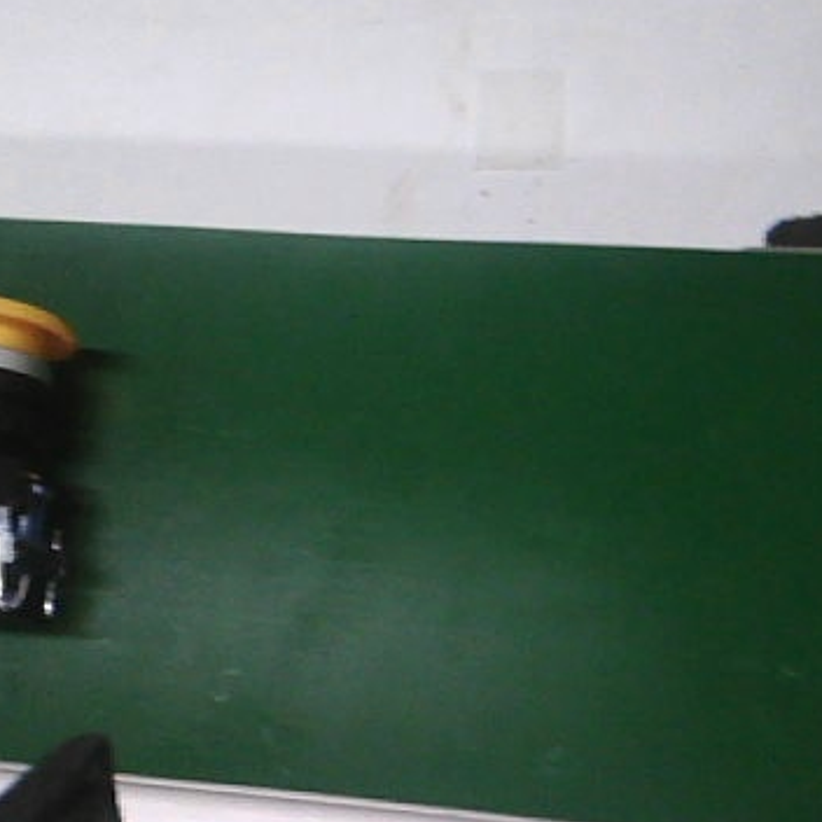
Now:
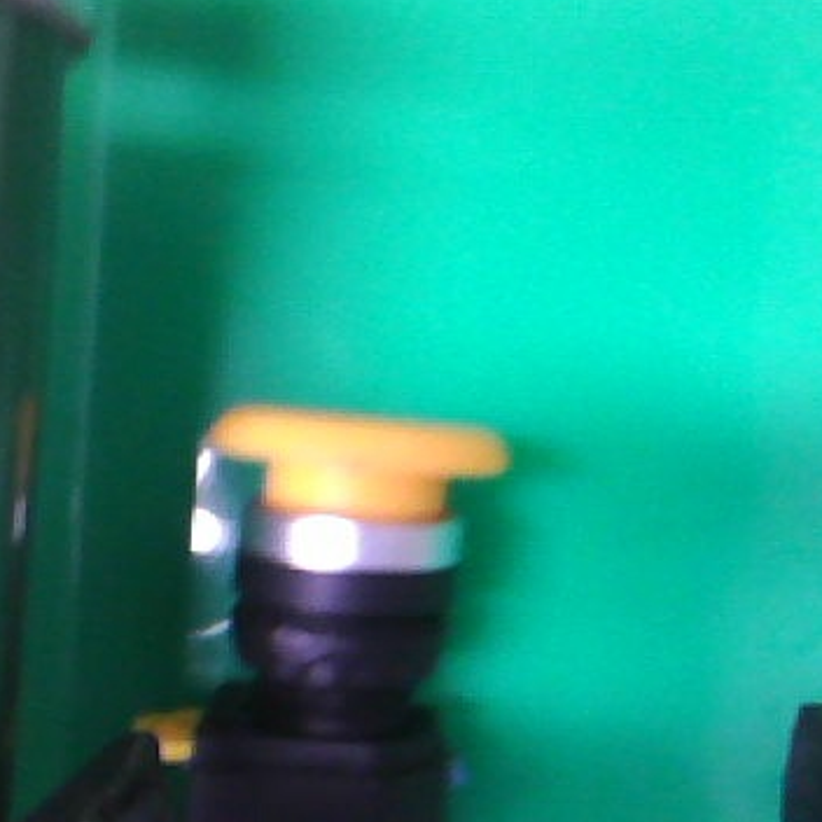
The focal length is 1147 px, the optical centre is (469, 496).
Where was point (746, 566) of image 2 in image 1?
out of view
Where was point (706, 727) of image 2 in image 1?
out of view
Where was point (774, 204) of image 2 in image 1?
out of view
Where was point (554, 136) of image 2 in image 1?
out of view
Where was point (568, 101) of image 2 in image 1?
out of view
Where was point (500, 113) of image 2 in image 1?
out of view
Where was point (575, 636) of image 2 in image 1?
out of view
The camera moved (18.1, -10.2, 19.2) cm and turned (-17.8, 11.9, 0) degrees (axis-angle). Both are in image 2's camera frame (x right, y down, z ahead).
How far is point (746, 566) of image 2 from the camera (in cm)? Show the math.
Same point in image 1: out of view, so can't triangulate
Estimated depth ~ 18.1 cm
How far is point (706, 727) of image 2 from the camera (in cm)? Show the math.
Same point in image 1: out of view, so can't triangulate
Estimated depth ~ 18.1 cm
